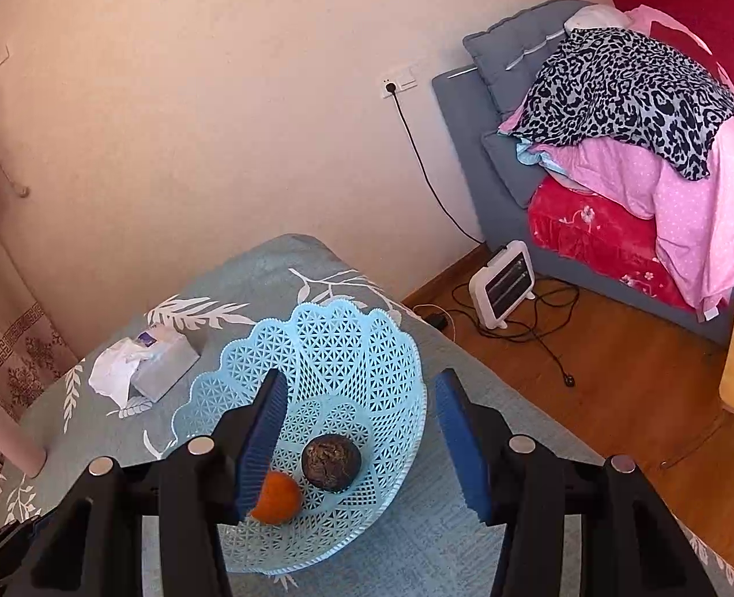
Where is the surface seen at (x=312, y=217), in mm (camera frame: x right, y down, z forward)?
(-193, -289, 1233)

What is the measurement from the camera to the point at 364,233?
1.35 m

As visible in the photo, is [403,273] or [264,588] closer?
[264,588]

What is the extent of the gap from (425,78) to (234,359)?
4.551 ft

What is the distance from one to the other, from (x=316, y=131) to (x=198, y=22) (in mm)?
600

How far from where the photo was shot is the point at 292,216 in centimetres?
119.8

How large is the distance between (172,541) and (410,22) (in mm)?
1611

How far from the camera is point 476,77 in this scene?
1207 mm

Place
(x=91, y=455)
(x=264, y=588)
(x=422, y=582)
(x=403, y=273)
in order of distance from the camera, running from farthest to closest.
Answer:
(x=403, y=273) → (x=91, y=455) → (x=264, y=588) → (x=422, y=582)

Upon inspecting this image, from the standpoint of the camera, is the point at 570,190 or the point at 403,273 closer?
the point at 570,190

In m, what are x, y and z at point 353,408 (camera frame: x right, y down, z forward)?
(-0.010, 0.085, 0.265)

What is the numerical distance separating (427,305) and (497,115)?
885 mm

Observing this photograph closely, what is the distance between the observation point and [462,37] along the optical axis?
1.24 meters

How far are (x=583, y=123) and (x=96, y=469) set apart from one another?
130.2 centimetres

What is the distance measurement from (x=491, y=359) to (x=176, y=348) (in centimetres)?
104.7

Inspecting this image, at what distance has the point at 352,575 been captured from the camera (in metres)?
0.16

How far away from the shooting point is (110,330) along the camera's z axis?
1.01 metres

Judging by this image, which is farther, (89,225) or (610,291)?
(610,291)

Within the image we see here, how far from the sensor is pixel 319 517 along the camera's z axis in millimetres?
203

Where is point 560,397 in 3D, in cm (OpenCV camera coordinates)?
(59.6, 30.5, 94.6)

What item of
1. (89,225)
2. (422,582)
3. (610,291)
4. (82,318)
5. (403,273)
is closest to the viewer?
(422,582)

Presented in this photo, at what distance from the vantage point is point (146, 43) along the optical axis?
0.76 meters

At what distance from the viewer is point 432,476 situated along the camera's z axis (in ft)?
0.66
